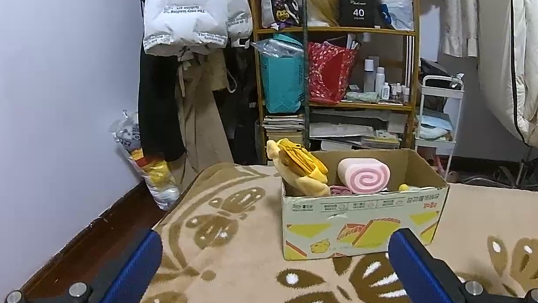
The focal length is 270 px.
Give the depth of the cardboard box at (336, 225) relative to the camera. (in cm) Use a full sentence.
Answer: The cardboard box at (336, 225) appears at a camera distance of 34.0 cm.
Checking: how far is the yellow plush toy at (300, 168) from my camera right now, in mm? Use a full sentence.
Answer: Looking through the camera, the yellow plush toy at (300, 168) is about 331 mm away.
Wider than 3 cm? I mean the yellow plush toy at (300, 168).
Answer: Yes
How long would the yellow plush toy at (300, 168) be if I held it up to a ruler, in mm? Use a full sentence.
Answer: Physically, the yellow plush toy at (300, 168) is about 110 mm in length.
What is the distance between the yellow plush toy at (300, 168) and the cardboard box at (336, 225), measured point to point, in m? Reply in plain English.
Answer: Straight-line distance, the yellow plush toy at (300, 168) to the cardboard box at (336, 225): 0.092 m.
